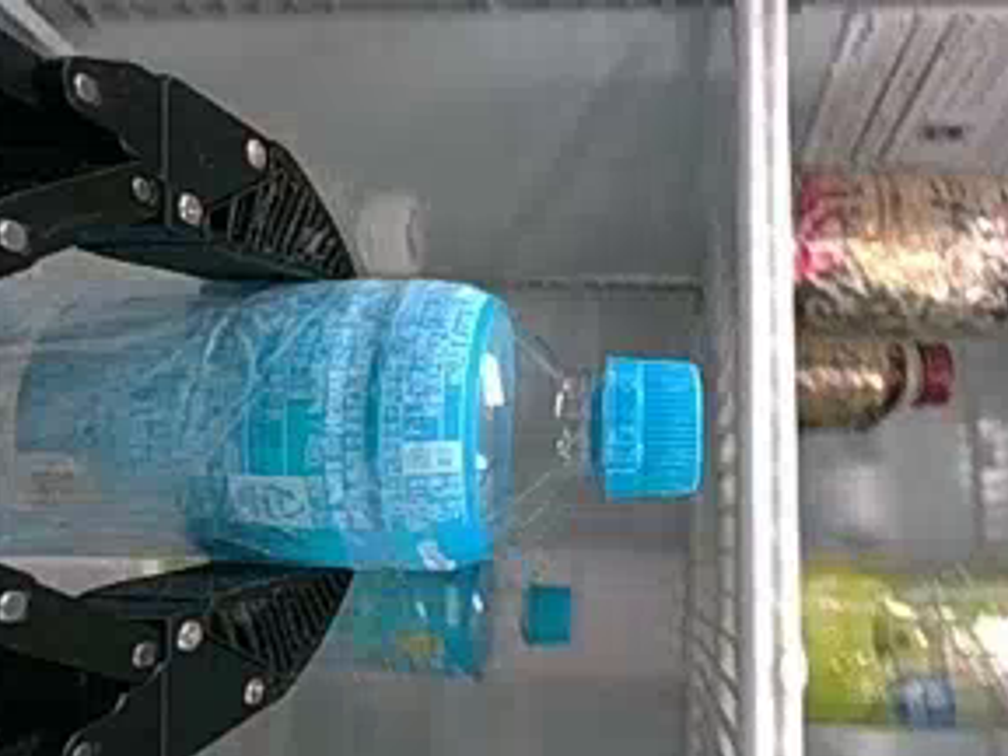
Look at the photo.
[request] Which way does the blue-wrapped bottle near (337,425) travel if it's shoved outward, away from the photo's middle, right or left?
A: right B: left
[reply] B
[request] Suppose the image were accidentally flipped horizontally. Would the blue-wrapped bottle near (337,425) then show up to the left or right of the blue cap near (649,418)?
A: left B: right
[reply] B
